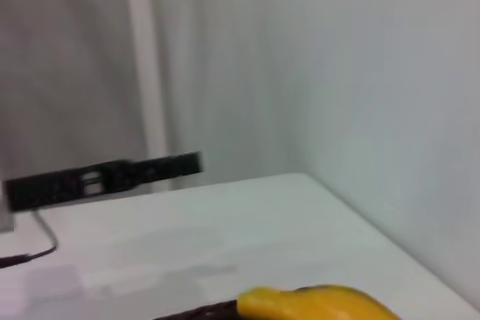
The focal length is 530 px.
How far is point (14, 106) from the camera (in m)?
1.261
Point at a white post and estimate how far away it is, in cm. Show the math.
Position in the image: (144, 67)
Endpoints: (135, 65), (159, 62)
Size in the image = √((159 - 135)² + (65 - 62)²) = 24 px
Real size ≈ 6.0 cm
Distance from the camera = focal length × real size / size in the image = 530 × 6.0 / 24 = 132.5 cm
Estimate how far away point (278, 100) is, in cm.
98.6
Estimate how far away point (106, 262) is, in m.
0.659
